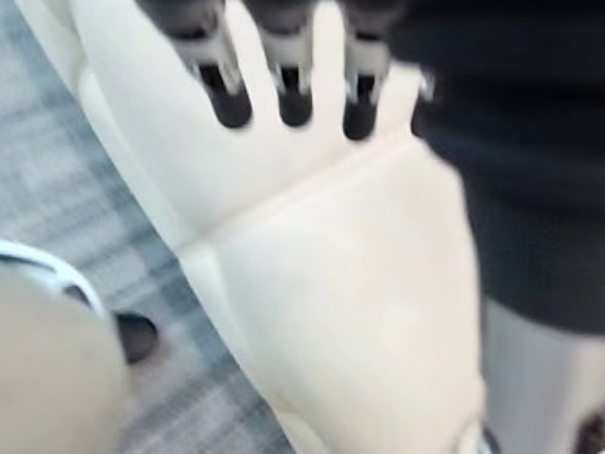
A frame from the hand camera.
Input: What's the camera depth reading for the point at (281, 79)?
Output: 15.4 cm
Input: Out of the point at (274, 3) and the point at (194, 64), which is closer in?
Output: The point at (274, 3)
Input: Work out how far the point at (466, 24) is from the camera's viewpoint.
Output: 4.6 cm
